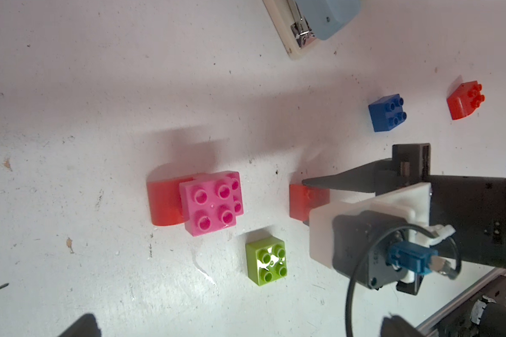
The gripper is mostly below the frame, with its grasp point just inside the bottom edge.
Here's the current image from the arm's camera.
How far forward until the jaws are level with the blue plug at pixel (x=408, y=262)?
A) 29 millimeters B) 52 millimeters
B)
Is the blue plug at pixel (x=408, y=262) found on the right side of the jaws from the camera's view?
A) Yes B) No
A)
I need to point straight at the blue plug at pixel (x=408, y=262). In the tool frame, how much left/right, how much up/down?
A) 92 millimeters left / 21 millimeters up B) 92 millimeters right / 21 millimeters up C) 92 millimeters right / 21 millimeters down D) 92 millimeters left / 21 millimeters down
C)
